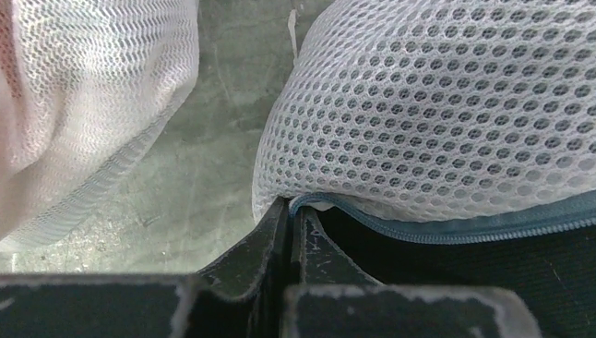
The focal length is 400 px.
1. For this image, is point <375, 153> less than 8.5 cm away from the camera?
No.
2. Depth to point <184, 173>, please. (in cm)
17.3
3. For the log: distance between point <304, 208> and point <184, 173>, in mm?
68
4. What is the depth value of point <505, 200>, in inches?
3.7
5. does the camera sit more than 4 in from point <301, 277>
No.
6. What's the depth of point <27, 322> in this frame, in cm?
3.3
